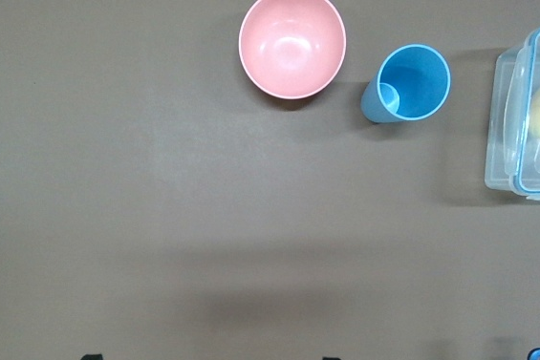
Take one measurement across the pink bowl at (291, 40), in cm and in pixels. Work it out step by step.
Real size ≈ 13.6 cm
Edge pixels: (239, 49), (345, 49)
Size in pixels = 345 − 239 = 106 px
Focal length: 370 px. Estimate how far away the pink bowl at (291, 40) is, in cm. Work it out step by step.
Depth = focal length × real size ÷ size in pixels = 370 × 13.6 ÷ 106 = 47.5 cm
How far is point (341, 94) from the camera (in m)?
0.519
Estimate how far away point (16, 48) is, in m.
0.520
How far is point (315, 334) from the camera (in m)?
0.562
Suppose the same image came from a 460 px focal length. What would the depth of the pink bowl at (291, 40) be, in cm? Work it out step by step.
Depth = focal length × real size ÷ size in pixels = 460 × 13.6 ÷ 106 = 59.0 cm
